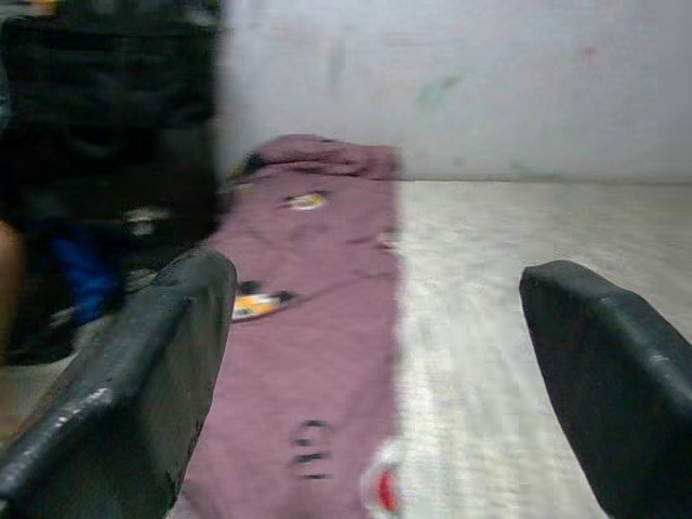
Q1. How far is the point at column 155, row 374 from me, looking through this camera? Report lengths in metres.
A1. approx. 0.062 meters

Q2. what is distance of the point at column 184, row 321 to the camera
Report lengths in metres.
A2. approx. 0.070 meters

Q3. Distance of the point at column 513, row 413 from the lens? Report lengths in metres.
A3. approx. 0.574 meters

Q4. What's the camera-distance offset of the point at column 429, row 266 beyond the point at column 616, row 399? Report lengths in metres.
A4. approx. 0.845 meters

Q5. From the camera, how far is the point at column 87, row 157? Report lengths in metres.
A5. approx. 1.025 meters

